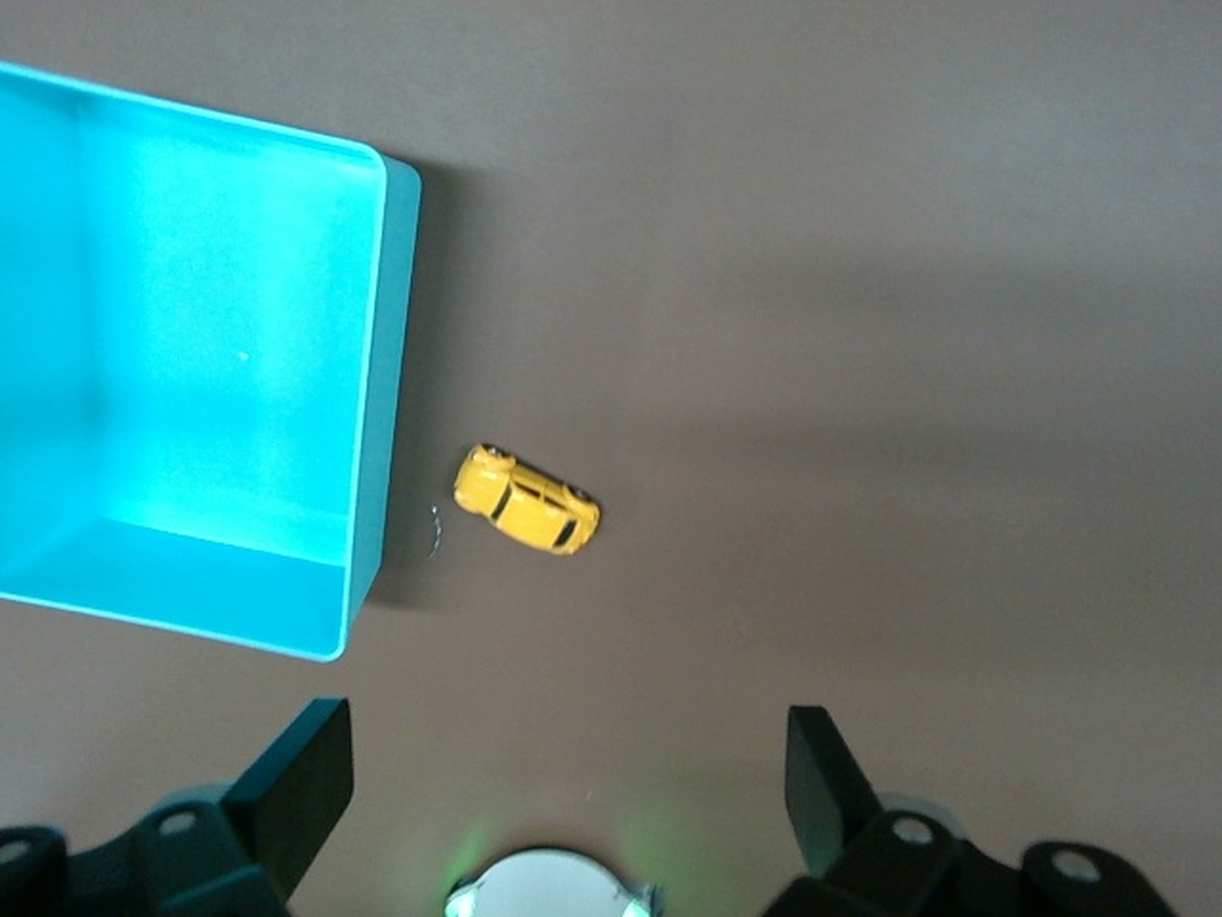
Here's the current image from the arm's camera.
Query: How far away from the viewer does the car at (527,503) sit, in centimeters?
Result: around 51.8 cm
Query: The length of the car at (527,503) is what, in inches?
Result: around 4.3 in
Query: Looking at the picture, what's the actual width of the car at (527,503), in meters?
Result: around 0.050 m
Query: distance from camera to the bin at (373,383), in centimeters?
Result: around 45.2 cm
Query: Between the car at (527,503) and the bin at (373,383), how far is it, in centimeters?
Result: around 13.3 cm
